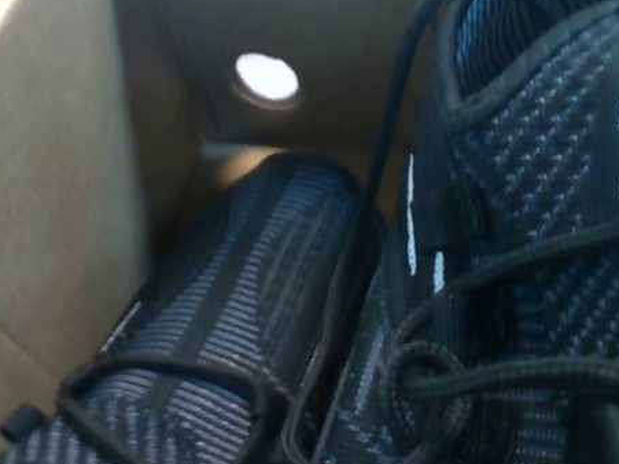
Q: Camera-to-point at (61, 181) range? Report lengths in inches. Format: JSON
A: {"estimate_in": 9.3}
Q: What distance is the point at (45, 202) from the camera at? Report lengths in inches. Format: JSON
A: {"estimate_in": 9.1}
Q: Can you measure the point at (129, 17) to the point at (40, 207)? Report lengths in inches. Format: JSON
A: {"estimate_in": 2.7}
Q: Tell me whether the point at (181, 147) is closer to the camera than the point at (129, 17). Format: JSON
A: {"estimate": false}
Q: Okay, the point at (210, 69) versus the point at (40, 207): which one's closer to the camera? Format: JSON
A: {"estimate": "point at (40, 207)"}
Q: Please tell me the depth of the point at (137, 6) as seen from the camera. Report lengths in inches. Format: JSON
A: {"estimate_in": 10.3}
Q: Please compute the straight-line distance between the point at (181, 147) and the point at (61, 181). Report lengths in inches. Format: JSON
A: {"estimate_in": 2.9}
